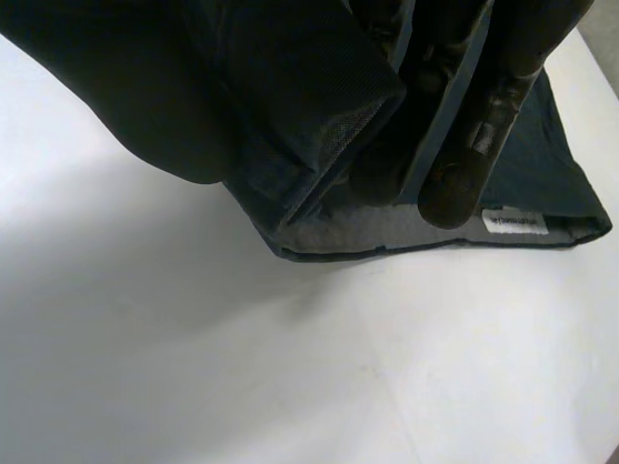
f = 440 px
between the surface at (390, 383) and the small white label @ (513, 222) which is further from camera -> The small white label @ (513, 222) is further away.
